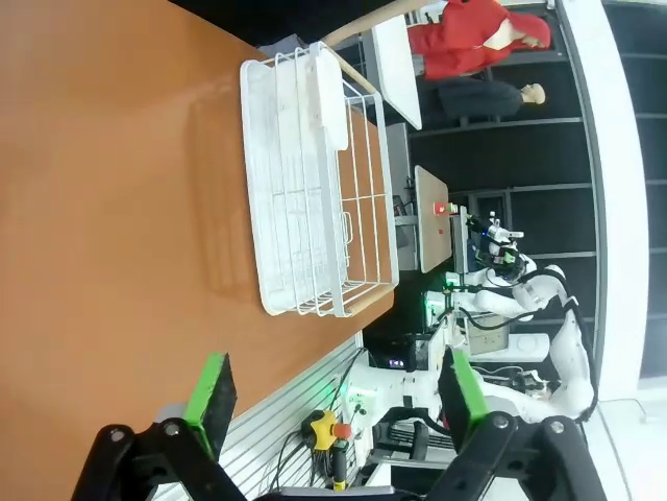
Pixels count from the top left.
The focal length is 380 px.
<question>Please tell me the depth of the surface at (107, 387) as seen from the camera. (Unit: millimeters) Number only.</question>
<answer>326</answer>
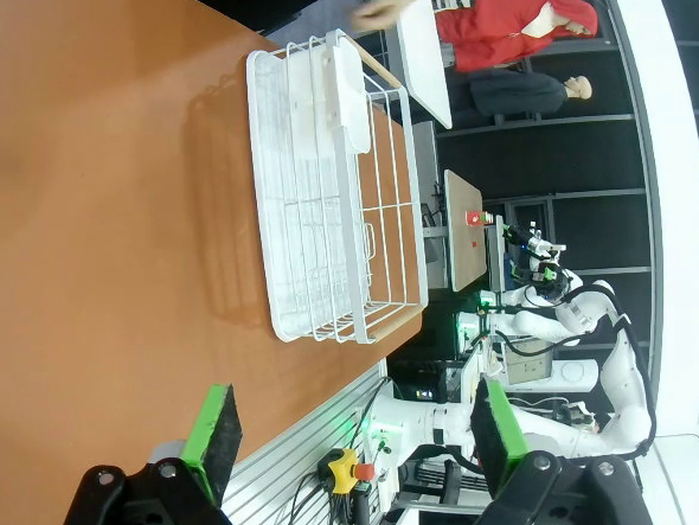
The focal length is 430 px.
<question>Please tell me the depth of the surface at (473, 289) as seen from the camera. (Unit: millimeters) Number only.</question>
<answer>2623</answer>
